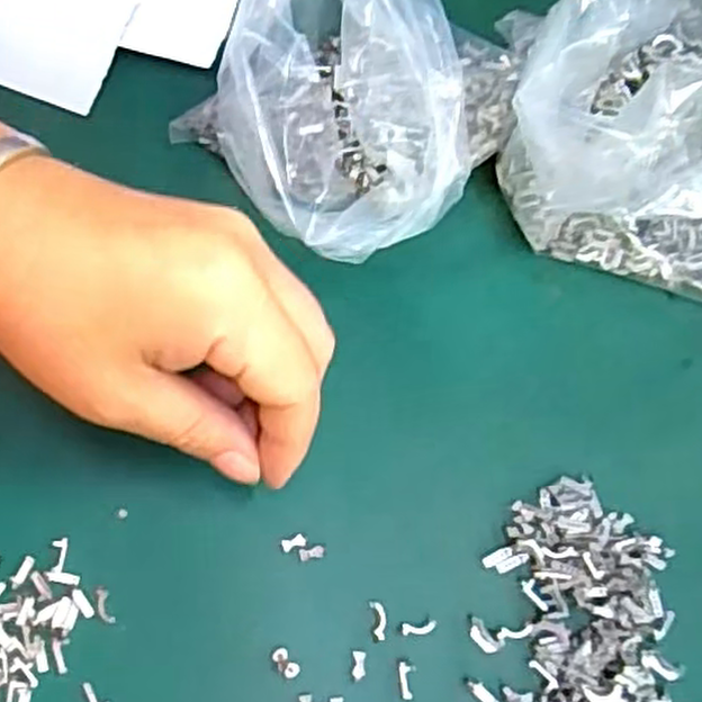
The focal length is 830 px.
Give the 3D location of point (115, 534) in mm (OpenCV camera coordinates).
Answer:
(-78, 61, 263)

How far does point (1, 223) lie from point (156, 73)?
13.8cm

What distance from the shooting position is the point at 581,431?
30.3 cm

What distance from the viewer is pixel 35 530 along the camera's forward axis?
258 mm

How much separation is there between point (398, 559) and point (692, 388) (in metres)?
0.123

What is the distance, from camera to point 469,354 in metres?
0.305

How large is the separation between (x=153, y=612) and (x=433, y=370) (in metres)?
0.127

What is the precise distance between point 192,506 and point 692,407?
0.177 metres

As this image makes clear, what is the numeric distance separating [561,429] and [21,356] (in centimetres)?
18.5

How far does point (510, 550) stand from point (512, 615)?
0.020m

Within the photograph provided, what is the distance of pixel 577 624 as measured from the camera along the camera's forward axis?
27.7cm

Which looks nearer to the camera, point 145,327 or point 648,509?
point 145,327

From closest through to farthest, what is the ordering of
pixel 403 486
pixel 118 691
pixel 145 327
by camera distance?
pixel 145 327 → pixel 118 691 → pixel 403 486

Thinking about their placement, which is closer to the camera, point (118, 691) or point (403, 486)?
point (118, 691)

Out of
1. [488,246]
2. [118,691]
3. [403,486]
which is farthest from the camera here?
[488,246]

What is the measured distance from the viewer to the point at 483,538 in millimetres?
284

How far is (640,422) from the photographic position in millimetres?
307

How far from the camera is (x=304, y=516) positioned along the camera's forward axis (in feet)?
0.902

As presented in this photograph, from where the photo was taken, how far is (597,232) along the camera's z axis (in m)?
0.310

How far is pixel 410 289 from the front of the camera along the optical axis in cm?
30.4

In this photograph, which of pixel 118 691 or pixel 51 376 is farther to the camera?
pixel 118 691

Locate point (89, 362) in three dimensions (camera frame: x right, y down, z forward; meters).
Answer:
(-0.068, 0.003, 0.205)

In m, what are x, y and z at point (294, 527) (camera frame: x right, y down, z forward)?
(-0.020, 0.058, 0.273)
